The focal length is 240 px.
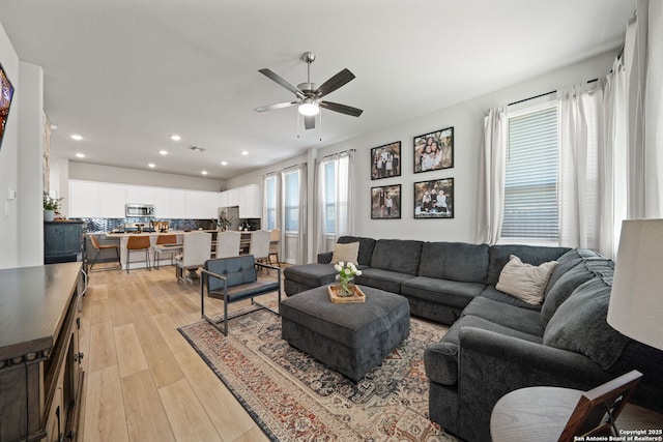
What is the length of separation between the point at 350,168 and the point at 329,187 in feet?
2.46

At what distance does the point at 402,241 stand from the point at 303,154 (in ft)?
11.0

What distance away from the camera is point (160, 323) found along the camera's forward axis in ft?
9.02

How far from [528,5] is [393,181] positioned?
256 cm

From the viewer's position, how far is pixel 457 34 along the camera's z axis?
2.10 m

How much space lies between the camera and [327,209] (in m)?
5.22

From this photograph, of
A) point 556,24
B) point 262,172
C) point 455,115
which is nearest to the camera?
point 556,24

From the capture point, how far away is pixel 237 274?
294 centimetres

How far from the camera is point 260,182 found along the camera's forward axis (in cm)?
730

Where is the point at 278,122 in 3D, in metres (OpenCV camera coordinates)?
(-0.89, -1.64, 4.02)

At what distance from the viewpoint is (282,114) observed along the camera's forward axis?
370 centimetres

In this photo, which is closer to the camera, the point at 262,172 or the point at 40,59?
the point at 40,59

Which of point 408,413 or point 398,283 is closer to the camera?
point 408,413

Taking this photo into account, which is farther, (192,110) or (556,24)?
(192,110)

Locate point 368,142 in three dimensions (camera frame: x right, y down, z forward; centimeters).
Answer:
(69, -148, 454)

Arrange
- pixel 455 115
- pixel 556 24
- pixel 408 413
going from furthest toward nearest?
pixel 455 115 → pixel 556 24 → pixel 408 413

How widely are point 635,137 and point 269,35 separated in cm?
268

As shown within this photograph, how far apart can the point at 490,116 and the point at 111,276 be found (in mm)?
7241

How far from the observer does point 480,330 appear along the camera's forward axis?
1.26 metres

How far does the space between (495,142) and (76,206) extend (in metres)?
8.99

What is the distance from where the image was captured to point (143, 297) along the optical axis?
366 centimetres

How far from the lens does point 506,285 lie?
243 centimetres

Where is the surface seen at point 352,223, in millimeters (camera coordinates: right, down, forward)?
(409, 40, 4648)
